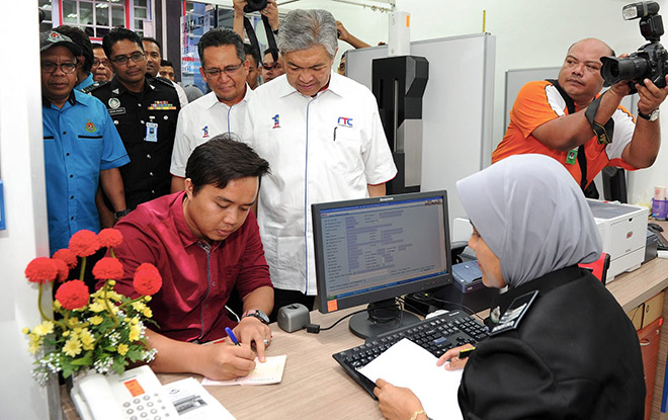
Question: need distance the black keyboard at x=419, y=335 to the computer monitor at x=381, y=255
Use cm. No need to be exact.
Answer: Roughly 25 cm.

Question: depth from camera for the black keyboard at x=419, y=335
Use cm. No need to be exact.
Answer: Depth: 212 cm.

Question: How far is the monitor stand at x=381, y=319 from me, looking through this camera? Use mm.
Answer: The depth is 2262 mm.

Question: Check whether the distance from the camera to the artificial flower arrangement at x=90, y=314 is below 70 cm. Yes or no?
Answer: No

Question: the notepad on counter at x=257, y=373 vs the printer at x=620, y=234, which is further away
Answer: The more distant is the printer.

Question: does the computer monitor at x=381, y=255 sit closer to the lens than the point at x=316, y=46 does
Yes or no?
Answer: Yes

